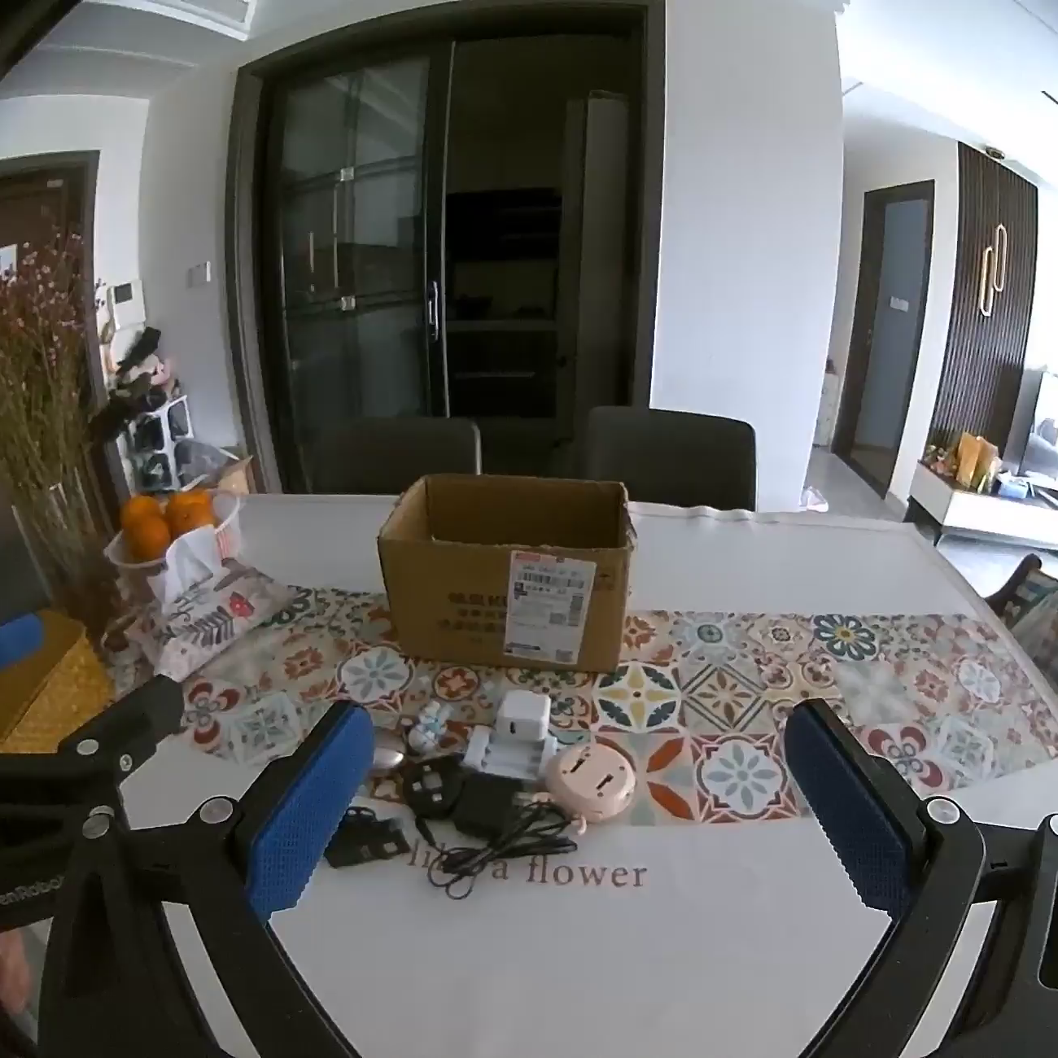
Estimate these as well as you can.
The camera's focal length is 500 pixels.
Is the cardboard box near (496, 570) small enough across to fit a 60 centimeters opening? Yes.
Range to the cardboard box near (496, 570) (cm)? 44.3 centimeters.
